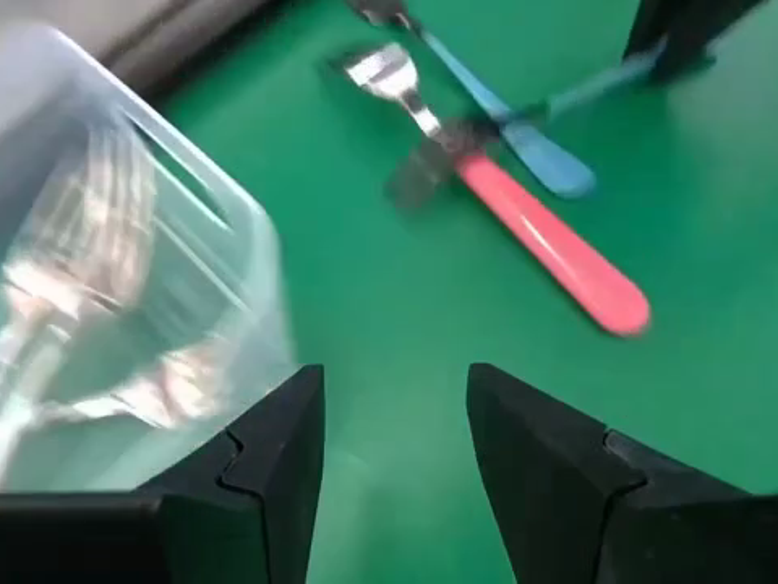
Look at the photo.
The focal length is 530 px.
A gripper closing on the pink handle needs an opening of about 0.016 m.
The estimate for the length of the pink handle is 0.091 m.
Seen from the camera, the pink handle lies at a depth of 0.184 m.
